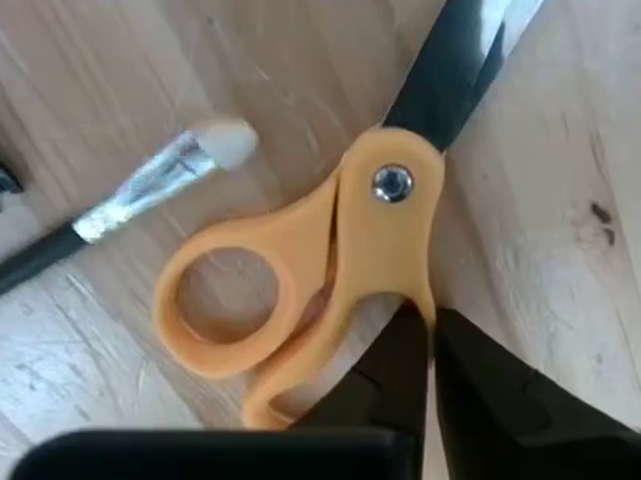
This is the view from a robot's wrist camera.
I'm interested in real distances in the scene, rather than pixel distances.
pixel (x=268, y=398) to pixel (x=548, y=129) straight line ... 74mm
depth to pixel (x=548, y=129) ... 81mm
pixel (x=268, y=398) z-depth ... 104mm
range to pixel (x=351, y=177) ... 85mm
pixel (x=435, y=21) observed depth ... 76mm
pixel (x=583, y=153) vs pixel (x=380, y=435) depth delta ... 46mm
